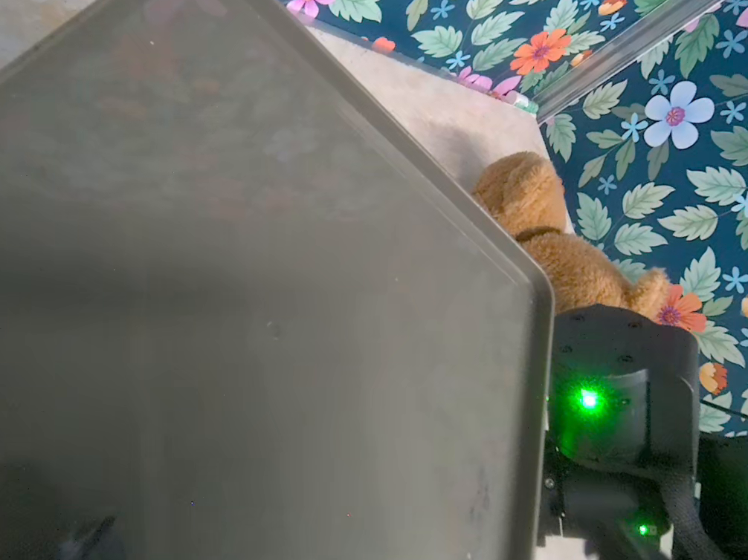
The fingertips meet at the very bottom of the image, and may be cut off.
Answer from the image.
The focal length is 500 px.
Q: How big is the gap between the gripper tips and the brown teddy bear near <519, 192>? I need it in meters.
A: 0.445
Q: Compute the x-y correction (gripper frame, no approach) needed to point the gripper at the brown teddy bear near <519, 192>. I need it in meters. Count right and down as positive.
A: (0.154, 0.075)
